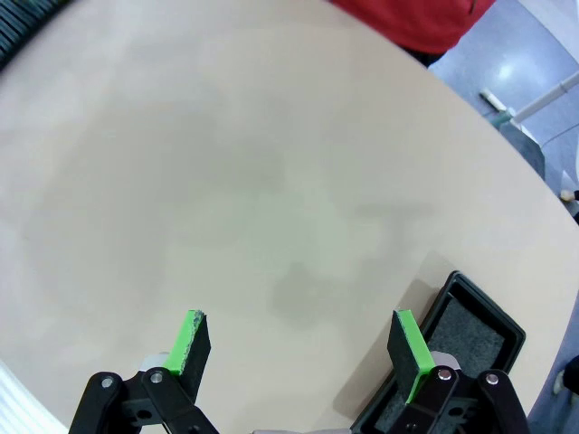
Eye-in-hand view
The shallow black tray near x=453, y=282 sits 285 mm from the camera.
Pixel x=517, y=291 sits 324 mm from the camera.
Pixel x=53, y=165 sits 280 mm from the camera.
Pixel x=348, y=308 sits 296 mm from the camera.
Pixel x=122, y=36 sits 316 mm from the camera.
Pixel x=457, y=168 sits 341 mm from the camera.
